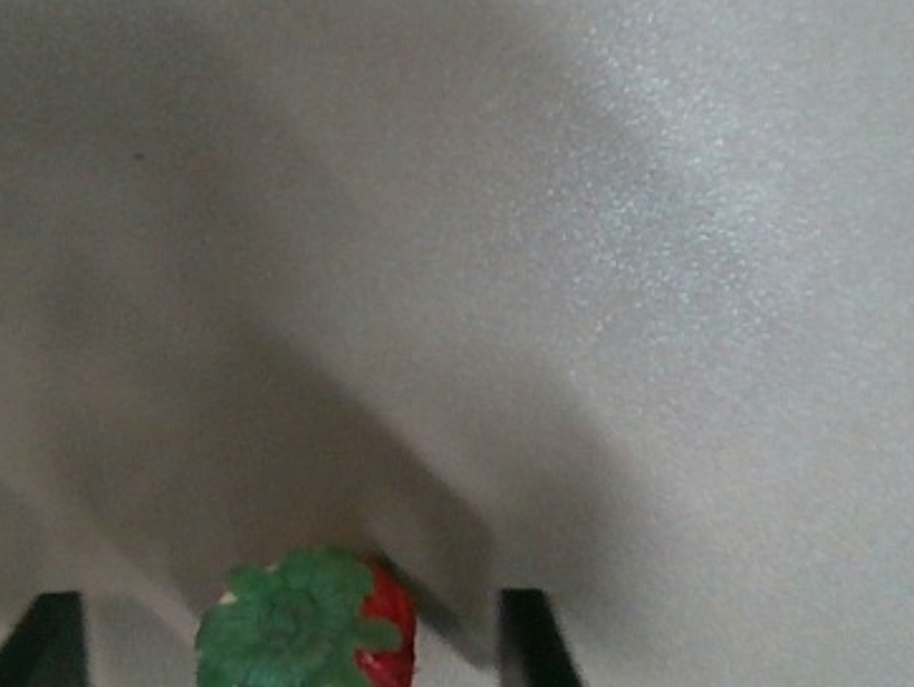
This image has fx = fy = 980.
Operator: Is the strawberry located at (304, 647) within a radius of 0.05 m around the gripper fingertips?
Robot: yes
